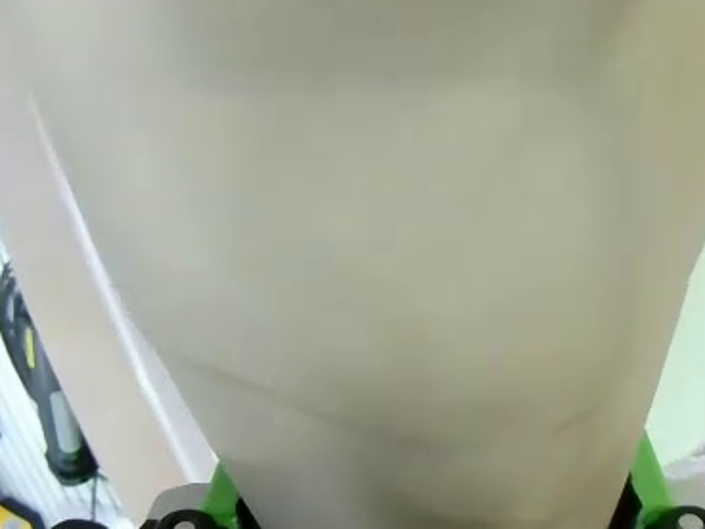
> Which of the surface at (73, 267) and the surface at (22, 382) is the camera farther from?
the surface at (22, 382)
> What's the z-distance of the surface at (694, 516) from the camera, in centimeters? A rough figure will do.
It's 9 cm away.
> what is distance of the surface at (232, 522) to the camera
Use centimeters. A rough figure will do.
Its depth is about 10 cm.
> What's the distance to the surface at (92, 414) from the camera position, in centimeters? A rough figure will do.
Approximately 36 cm.
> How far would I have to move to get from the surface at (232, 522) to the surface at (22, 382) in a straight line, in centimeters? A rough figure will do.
About 64 cm.
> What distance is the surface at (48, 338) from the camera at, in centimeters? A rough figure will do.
The depth is 36 cm.
